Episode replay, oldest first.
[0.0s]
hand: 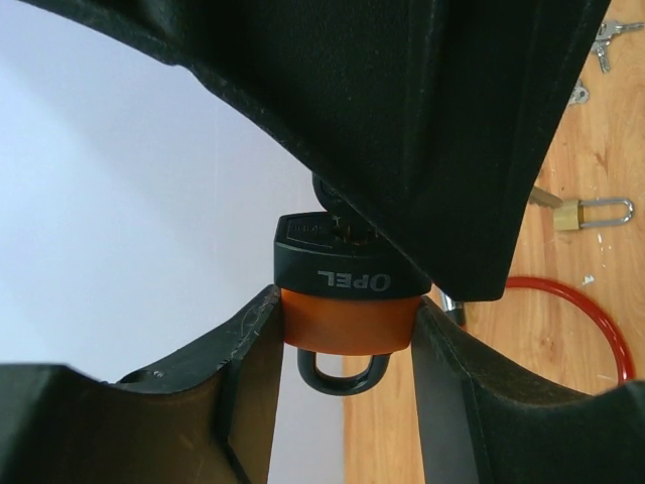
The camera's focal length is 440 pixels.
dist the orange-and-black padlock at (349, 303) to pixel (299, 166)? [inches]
27.9 inches
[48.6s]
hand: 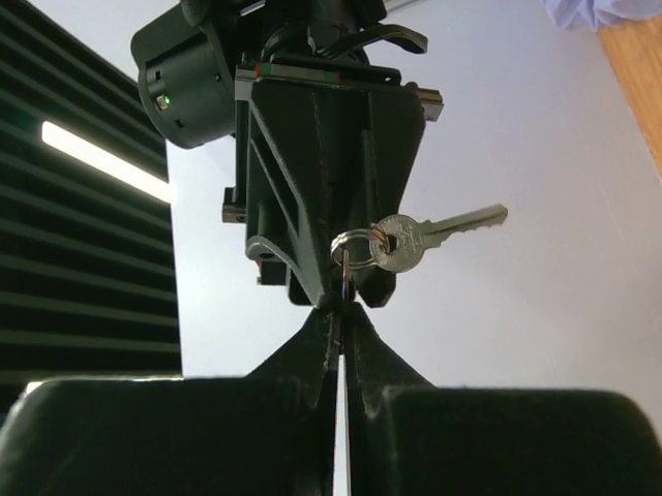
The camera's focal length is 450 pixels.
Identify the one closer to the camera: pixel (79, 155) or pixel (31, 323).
Pixel (31, 323)
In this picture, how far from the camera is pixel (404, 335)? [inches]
30.2 inches
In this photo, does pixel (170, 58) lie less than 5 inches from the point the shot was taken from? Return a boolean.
False
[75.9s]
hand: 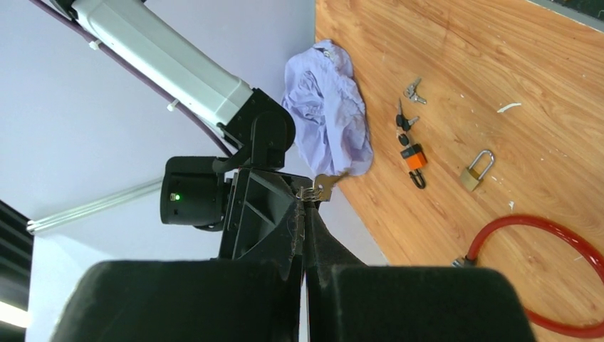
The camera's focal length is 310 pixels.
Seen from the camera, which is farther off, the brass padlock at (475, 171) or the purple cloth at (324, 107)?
The purple cloth
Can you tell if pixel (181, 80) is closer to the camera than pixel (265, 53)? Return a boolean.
True
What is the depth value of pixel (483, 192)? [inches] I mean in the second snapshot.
30.7 inches
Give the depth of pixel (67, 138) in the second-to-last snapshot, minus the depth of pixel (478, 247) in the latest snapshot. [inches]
65.2 inches
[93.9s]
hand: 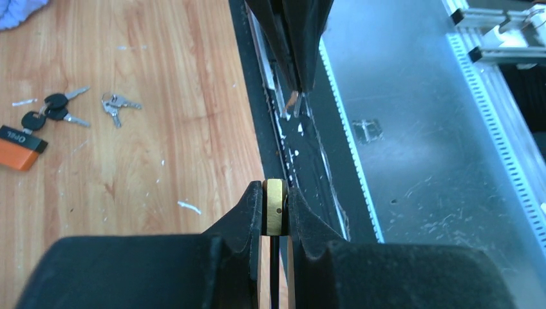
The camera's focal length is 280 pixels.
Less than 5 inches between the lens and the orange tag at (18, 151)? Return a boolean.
False
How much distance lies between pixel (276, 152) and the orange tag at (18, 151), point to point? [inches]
12.7 inches
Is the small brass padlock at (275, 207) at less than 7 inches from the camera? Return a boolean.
True
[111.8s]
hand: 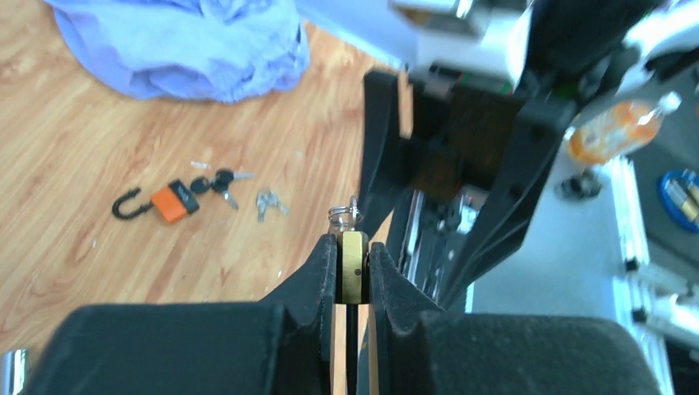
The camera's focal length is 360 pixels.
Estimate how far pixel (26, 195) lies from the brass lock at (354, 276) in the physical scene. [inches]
18.5 inches
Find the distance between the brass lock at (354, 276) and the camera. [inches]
4.8 inches
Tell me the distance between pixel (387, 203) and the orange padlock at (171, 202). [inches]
12.4 inches
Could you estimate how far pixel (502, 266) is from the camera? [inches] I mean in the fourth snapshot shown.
18.9 inches
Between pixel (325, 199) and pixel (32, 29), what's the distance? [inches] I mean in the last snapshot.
18.1 inches
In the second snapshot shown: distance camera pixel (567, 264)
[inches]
27.6 inches
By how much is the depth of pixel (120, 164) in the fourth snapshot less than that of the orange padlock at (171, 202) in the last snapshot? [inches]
3.1 inches
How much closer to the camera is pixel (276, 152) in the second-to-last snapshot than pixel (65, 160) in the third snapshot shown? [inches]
16.2 inches
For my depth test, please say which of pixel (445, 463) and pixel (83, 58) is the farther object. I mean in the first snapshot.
Pixel (83, 58)
